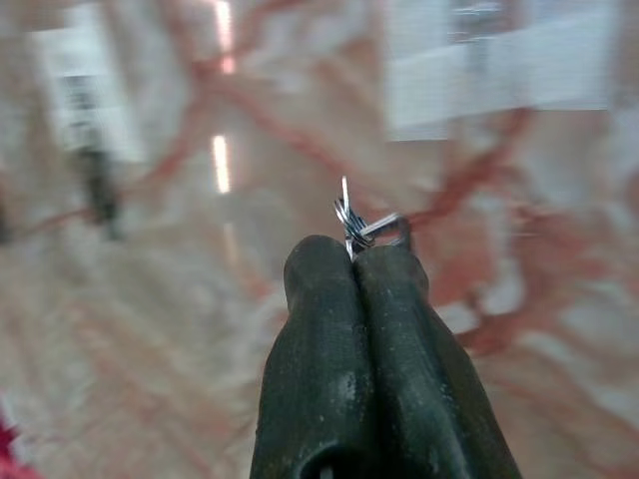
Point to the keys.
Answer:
(351, 222)

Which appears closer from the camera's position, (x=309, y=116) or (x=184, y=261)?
(x=309, y=116)

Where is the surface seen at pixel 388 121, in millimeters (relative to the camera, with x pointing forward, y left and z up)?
(209, -33, 60)

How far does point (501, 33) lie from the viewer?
17.4cm

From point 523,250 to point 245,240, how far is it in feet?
0.58

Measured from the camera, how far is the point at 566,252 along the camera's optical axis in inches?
7.74

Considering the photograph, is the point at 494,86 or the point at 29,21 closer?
the point at 494,86

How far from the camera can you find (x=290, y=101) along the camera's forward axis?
0.23 metres

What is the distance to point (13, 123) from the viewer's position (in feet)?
1.15

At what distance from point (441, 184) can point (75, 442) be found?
0.63 metres

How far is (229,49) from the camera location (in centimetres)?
23.4

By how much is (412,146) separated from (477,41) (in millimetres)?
55

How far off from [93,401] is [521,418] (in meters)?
0.48

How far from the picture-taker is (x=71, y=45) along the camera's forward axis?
287 mm

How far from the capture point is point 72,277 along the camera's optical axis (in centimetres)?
40.4

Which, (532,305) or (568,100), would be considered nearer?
(568,100)

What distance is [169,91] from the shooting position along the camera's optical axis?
10.42 inches

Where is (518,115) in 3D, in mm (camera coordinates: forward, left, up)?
(183, -88, 55)
